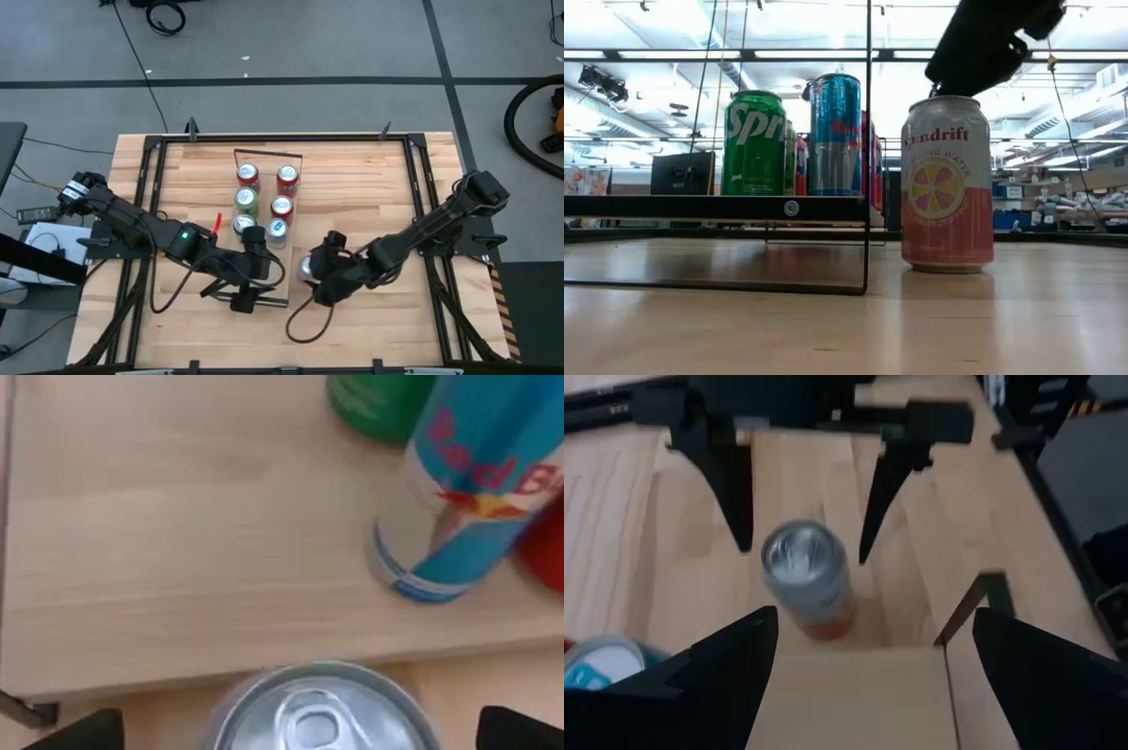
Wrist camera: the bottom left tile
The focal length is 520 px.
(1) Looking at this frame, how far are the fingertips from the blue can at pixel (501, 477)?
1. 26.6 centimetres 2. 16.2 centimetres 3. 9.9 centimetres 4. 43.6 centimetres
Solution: 3. 9.9 centimetres
